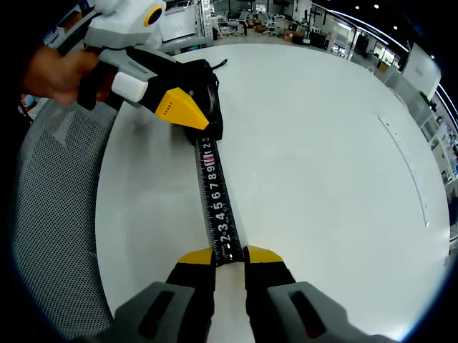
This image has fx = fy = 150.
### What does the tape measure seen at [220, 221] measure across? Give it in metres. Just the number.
0.023

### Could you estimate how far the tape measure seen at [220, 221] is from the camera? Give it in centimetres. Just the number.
12.2

